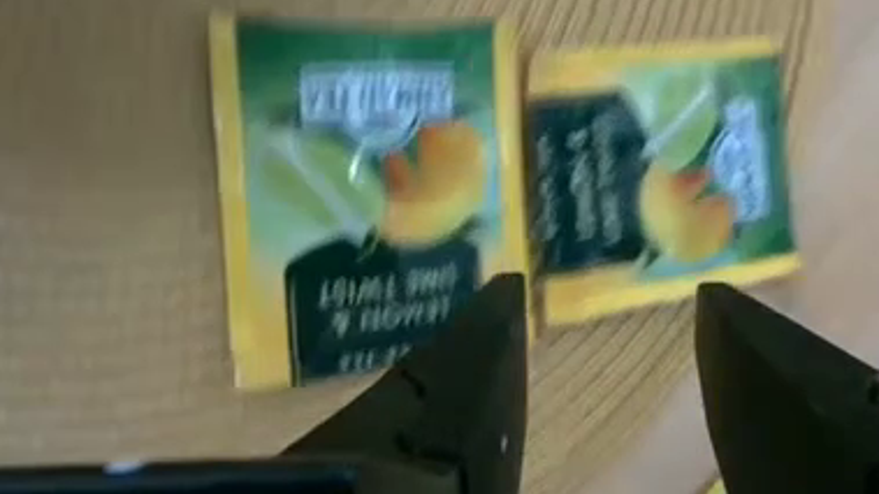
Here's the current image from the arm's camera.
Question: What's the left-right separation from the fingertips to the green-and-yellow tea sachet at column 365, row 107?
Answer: Left: 5.1 cm.

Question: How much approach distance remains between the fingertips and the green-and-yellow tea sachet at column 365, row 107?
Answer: 6.1 cm.

